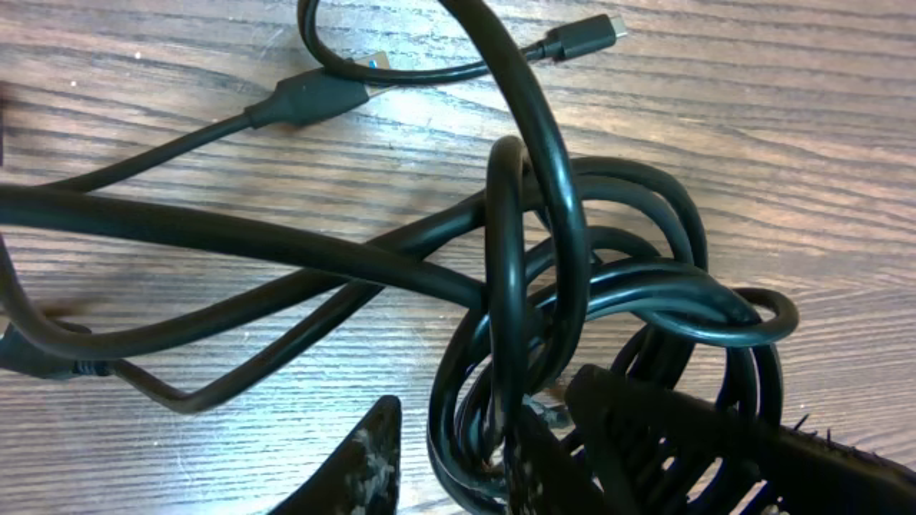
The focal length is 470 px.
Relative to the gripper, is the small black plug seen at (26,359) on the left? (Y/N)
Y.
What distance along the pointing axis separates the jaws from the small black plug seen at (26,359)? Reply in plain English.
For the fingertips to be even with the small black plug seen at (26,359), the arm must advance 4.5 cm.
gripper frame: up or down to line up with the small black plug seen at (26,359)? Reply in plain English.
For pointing at the small black plug seen at (26,359), the required vertical shift in the tool frame is down.
